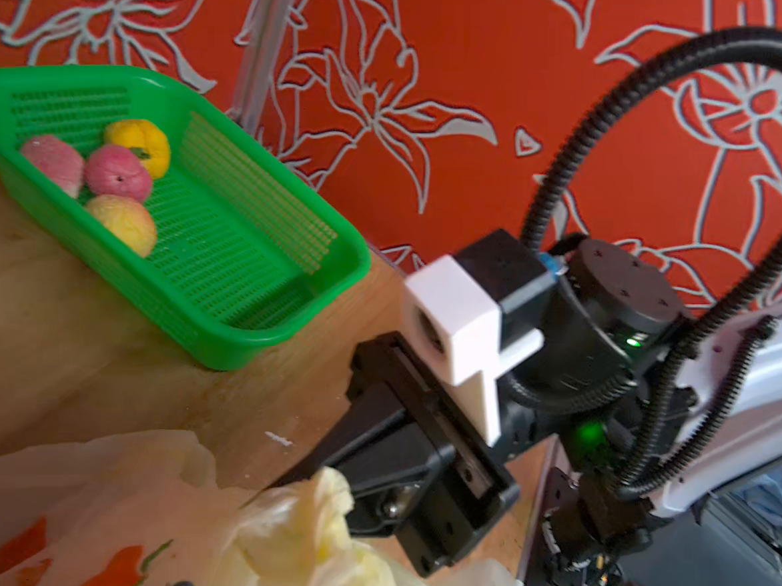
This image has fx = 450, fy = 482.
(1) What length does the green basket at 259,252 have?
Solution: roughly 37.2 cm
